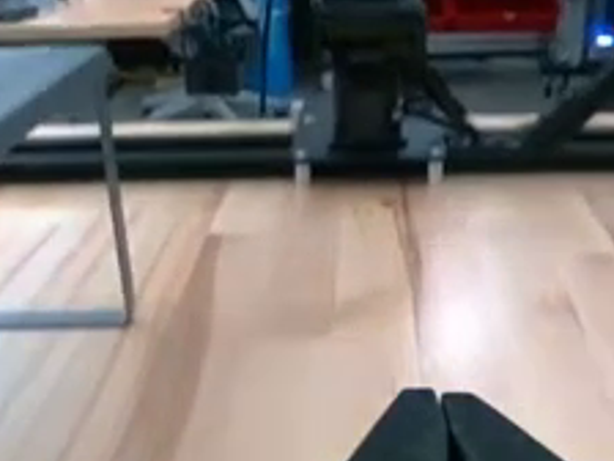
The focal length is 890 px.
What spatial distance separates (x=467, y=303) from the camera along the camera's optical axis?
516 millimetres

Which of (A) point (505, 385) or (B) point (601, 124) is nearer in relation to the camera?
(A) point (505, 385)

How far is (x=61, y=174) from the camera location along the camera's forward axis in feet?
2.52

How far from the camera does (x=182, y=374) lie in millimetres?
458

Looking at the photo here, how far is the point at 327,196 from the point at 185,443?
1.076 ft

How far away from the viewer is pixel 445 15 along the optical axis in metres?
4.64

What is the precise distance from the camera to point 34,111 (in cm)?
36.6

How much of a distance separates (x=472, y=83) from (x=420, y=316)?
4.22 meters

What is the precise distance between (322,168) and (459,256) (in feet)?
0.62

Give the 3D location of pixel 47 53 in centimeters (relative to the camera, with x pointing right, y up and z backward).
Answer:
(-12.8, 8.7, -45.4)

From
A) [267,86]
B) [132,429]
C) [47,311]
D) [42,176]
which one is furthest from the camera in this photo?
[267,86]

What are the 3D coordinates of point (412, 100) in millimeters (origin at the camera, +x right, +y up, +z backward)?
(91, 110, -762)

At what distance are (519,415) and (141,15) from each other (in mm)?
1866

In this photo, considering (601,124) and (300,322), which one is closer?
(300,322)

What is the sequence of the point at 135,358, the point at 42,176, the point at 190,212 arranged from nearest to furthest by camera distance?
the point at 135,358 → the point at 190,212 → the point at 42,176

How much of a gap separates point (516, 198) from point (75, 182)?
36.2 cm

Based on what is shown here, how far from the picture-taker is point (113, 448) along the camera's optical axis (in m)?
0.40

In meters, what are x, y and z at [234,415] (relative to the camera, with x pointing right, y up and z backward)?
(-0.034, -0.088, -0.420)

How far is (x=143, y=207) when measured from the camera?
693 mm

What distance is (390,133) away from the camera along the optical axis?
2.396ft

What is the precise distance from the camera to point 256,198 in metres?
0.70

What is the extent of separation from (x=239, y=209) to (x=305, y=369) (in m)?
0.24
